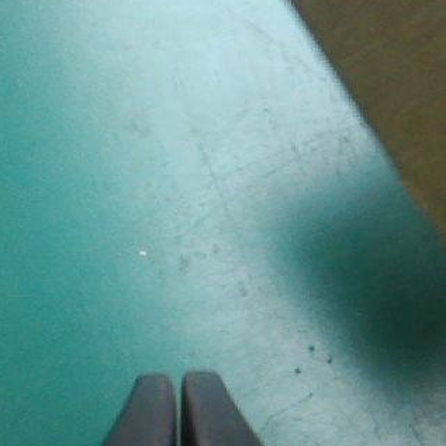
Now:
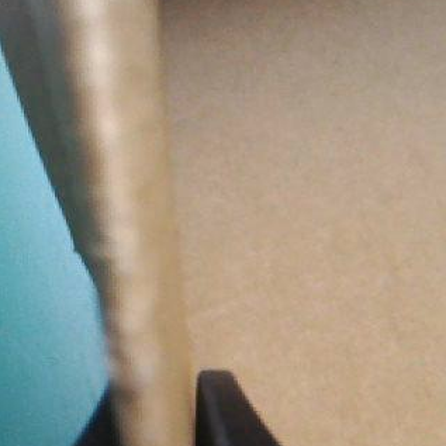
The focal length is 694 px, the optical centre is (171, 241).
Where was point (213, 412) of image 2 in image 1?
on the gripper
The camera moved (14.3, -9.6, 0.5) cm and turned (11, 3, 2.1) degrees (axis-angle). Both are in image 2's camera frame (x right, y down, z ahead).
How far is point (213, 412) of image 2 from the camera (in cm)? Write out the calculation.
In image 1: it moves with the camera, so can't triangulate
Depth ≈ 9.9 cm
